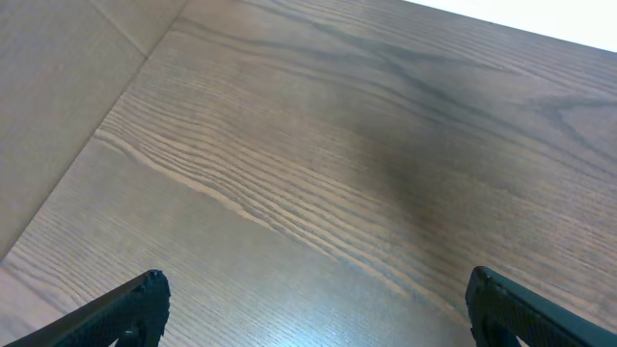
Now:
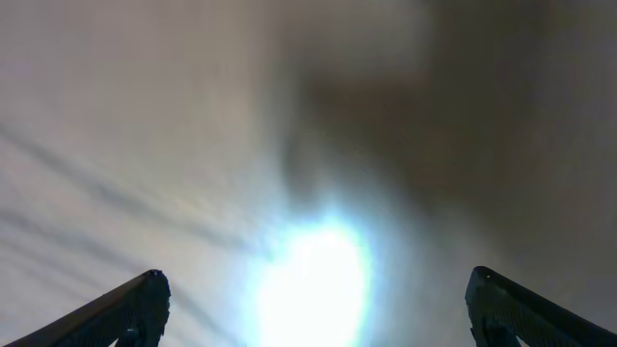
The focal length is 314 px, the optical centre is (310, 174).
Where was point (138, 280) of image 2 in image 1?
on the gripper
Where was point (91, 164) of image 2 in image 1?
out of view
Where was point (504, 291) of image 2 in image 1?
on the gripper
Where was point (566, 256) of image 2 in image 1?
out of view
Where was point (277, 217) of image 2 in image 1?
out of view
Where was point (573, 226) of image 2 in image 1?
out of view
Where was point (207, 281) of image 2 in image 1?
out of view
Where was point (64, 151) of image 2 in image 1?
out of view
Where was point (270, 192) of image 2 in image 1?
out of view
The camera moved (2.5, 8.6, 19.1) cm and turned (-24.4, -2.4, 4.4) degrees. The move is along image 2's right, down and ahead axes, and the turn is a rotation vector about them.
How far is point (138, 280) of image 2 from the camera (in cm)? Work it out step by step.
In image 1: it moves with the camera, so can't triangulate
Estimated depth ≈ 8.3 cm
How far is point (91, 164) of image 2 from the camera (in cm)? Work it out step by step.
In image 1: out of view, so can't triangulate
Estimated depth ≈ 18.5 cm
